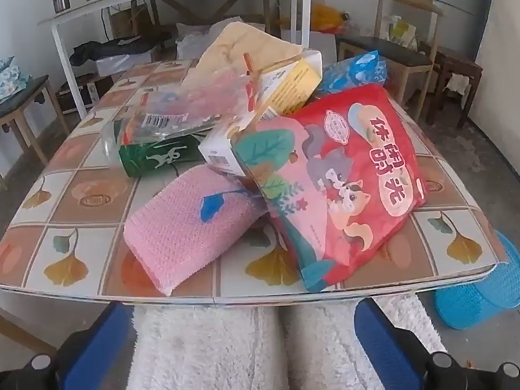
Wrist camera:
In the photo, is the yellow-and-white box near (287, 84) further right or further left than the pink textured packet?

right

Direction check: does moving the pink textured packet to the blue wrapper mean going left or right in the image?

right

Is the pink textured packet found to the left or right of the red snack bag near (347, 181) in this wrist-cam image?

left

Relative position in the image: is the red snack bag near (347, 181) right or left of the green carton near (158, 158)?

right

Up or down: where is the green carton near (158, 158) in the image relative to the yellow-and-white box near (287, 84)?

down

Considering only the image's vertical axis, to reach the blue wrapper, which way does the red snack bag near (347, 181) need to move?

up

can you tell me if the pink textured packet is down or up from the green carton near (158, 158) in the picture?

down

